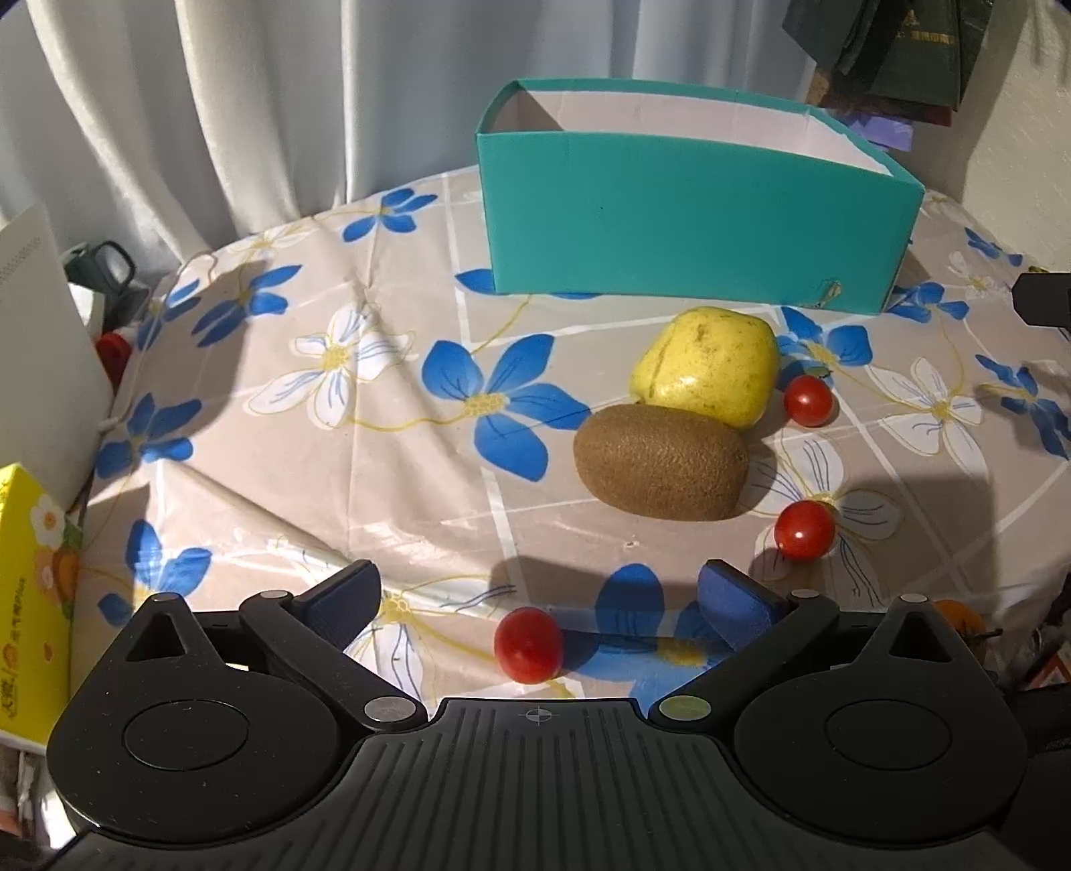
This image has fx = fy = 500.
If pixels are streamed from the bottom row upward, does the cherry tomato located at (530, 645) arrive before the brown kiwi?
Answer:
Yes.
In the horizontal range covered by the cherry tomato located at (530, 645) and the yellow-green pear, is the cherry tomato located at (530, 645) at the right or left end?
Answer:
Left.
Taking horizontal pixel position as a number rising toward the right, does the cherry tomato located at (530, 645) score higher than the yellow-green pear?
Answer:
No.
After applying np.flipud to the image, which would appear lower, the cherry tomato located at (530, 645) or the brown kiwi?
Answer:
The brown kiwi.
